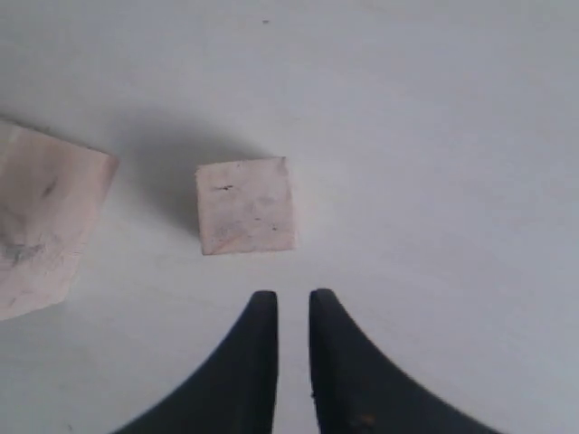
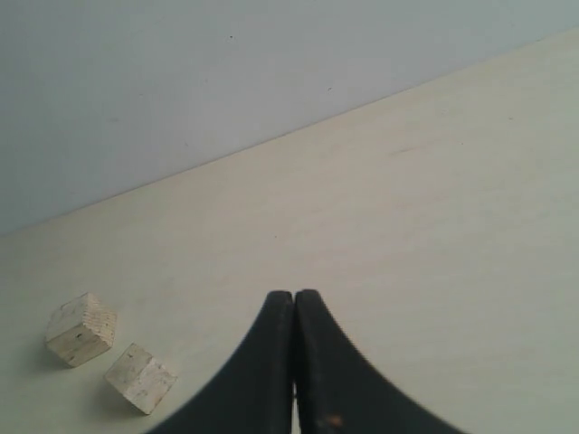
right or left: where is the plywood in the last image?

right

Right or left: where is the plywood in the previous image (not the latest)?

left

